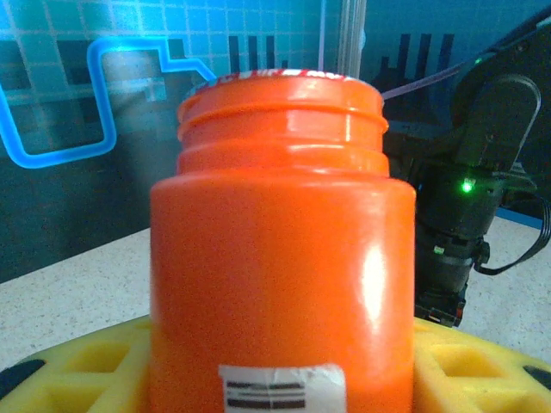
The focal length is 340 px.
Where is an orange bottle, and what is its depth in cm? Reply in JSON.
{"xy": [281, 223], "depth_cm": 4.5}
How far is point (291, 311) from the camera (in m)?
0.045
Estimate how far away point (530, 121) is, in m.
0.194
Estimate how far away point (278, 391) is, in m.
0.046
